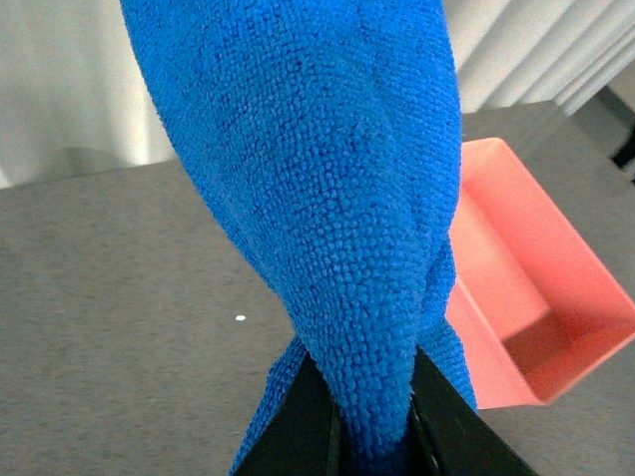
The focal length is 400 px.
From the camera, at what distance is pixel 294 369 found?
0.082 m

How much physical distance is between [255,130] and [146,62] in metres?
0.044

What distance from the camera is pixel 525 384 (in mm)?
381

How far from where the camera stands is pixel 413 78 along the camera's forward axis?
0.110 metres

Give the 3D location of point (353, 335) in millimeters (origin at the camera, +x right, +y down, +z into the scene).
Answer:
(6, 17, 68)

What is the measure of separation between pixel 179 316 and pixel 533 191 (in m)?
0.521

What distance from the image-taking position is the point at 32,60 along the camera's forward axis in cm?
36.6

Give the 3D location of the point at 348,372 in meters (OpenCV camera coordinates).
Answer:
(0.005, 0.023, 0.067)

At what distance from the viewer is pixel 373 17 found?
4.14 inches

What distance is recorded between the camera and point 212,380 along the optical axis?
1.339ft

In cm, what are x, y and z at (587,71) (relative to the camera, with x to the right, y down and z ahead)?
(66.0, -40.7, 96.8)

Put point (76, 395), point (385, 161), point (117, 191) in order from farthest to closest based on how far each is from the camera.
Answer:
point (117, 191)
point (76, 395)
point (385, 161)

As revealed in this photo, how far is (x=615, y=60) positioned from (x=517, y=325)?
0.809 meters

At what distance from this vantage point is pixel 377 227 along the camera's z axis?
0.241ft

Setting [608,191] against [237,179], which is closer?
[237,179]

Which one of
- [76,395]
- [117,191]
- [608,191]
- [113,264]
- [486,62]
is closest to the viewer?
[76,395]

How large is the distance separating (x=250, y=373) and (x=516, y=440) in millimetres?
341

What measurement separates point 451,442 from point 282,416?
0.027 m

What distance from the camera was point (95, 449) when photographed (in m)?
0.344

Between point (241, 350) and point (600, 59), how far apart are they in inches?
41.56

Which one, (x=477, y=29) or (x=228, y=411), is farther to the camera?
(x=477, y=29)

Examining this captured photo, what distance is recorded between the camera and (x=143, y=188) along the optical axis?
1.671 ft

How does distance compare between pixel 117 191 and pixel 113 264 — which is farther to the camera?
pixel 117 191
